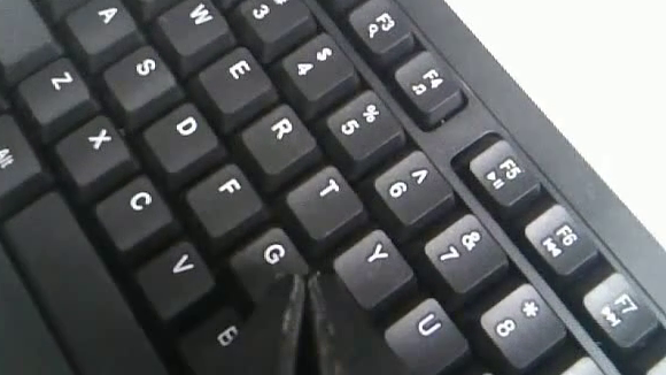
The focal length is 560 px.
Relative to the gripper's fingertips, the keyboard at <179, 120> is positioned 3.0 cm left, 4.0 cm up and 3.5 cm forward.
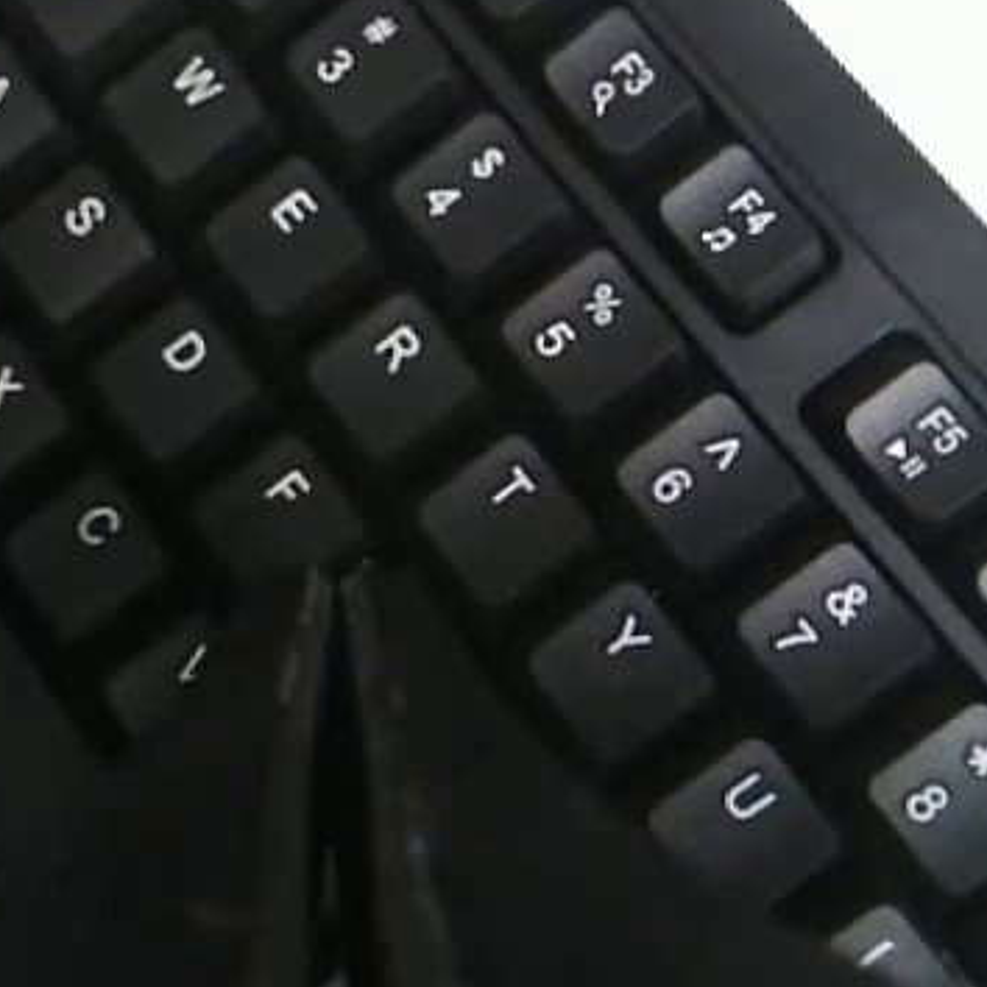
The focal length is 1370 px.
Relative to the gripper's fingertips, the keyboard at <129, 177> is positioned 2.2 cm left, 3.8 cm up and 5.0 cm forward.
